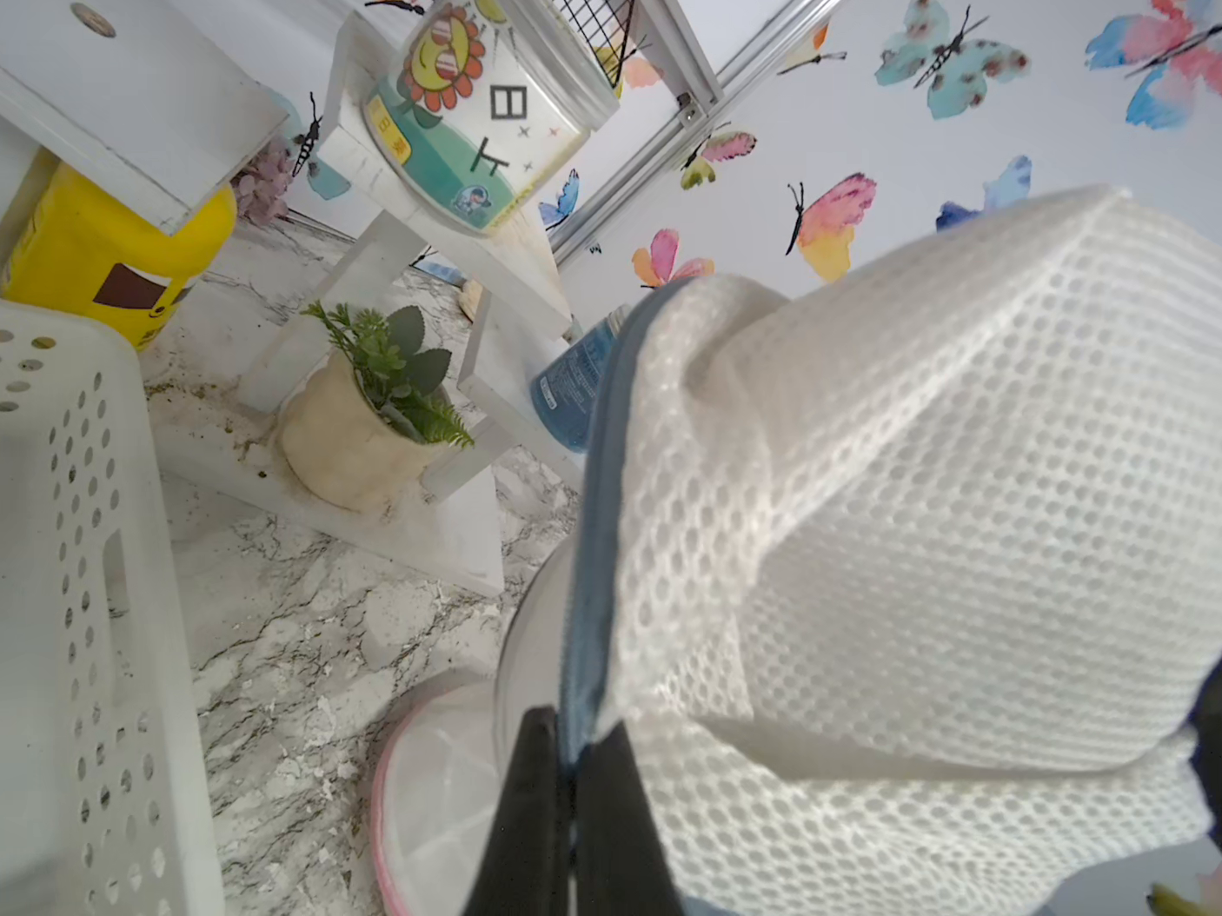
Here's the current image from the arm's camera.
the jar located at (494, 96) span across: 87 millimeters
